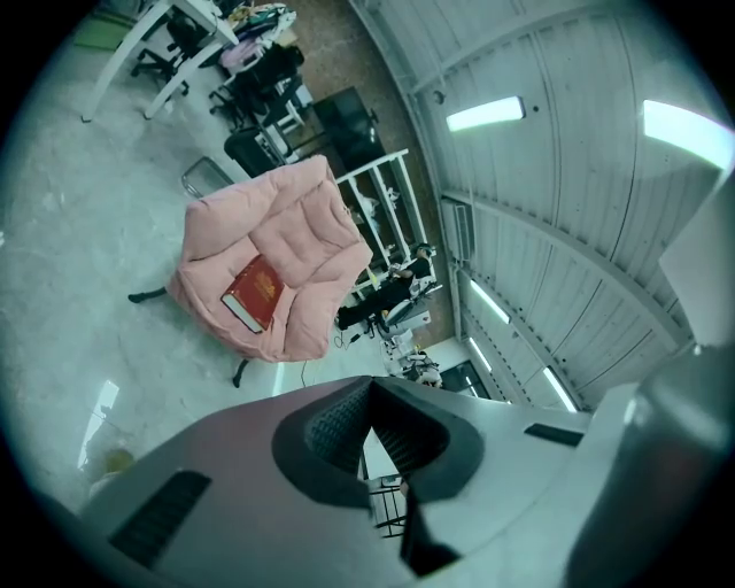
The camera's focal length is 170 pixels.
How much distance lies between the book at 253,294 and point 502,308, point to point? Give it in metres. Roughly is fine. Tell me briefly. -> They're about 3.4 metres apart.
For this image, determine the depth of point 502,308. Give it in metres. Roughly is fine. Tell me briefly. -> 2.6 metres or so.
Distance of the book at 253,294 from the lens? Give it in metres. Roughly is fine. Tell me briefly. -> 0.5 metres or so.
What's the spatial distance between point 291,180 and point 397,246? Give it in metres. Roughly is fine. Tell me briefly. -> 2.9 metres or so.
Okay, how far behind point 481,173 does point 397,246 sit? Give it in metres. Roughly is fine. Tell me briefly. -> 1.3 metres farther.
I want to know how far point 267,327 is from the camera. Give it in metres. Roughly is fine. Tell me briefly. -> Depth: 0.5 metres.
Which object lies further away from the lens, point 439,151 or point 233,276? Tell me briefly. -> My answer is point 439,151.
